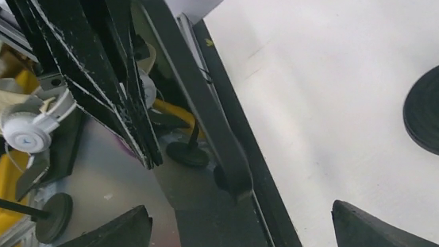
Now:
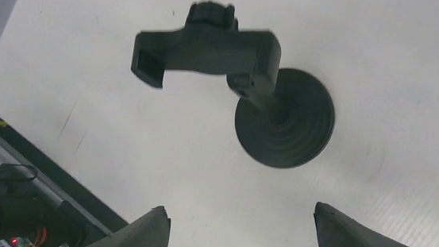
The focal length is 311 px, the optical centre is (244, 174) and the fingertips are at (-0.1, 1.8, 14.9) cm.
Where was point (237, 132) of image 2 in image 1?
[406, 100]
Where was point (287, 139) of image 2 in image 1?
out of view
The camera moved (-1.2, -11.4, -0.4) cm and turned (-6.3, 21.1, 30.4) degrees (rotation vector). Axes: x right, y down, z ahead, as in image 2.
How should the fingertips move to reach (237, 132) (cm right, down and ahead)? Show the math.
Match in image 1: (406, 100)
Lens distortion: small
With the camera's turn undone = (406, 100) rotated by (6.3, -21.1, -30.4) degrees = (224, 31)
Shift in y = 31 − 132 = -101 px
Pixels from centre = 31 − 174 = -143 px
Depth = (focal length × move down − pixels from centre × move ahead) ÷ shift = (311 × (-11.4) − (-143) × (-0.4)) ÷ (-101) = (-3545.4 − 57.2) ÷ (-101) = -3602.6 ÷ (-101) = 35.7 cm
Right of the camera = (x − centre x) × depth ÷ focal length = (237 − 244) × 35.7 ÷ 311 = -0.8 cm
Down from the camera = (y − centre y) × depth ÷ focal length = (132 − 174) × 35.7 ÷ 311 = -4.8 cm
Offset = (right, down, depth) − fingertips = (-0.8, -4.8, 35.7) − (-0.1, 1.8, 14.9) = (-0.7, -6.6, 20.8) cm
Between the fingers? no
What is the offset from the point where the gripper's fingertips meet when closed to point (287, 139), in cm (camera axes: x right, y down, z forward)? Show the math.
Match in image 1: out of view, so can't triangulate
Estimated depth ≈ 33.3 cm
Right of the camera = (x − centre x) × depth ÷ focal length = (287 − 244) × 33.3 ÷ 311 = 4.6 cm
Down from the camera = (y − centre y) × depth ÷ focal length = (139 − 174) × 33.3 ÷ 311 = -3.7 cm
Offset = (right, down, depth) − fingertips = (4.6, -3.7, 33.3) − (-0.1, 1.8, 14.9) = (4.7, -5.5, 18.4) cm
Between the fingers? no
